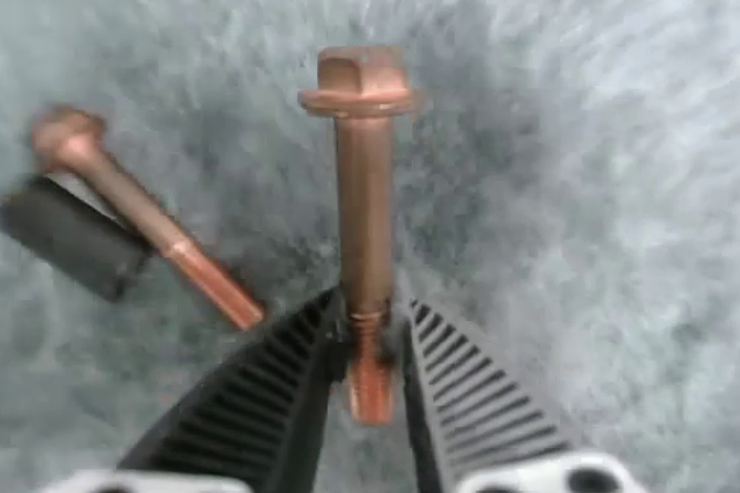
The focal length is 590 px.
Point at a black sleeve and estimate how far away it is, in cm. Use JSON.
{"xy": [65, 239], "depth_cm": 16.1}
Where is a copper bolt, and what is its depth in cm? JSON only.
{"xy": [362, 176], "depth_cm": 10.6}
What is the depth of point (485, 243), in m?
0.164
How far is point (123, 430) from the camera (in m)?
0.171
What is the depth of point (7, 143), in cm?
16.6
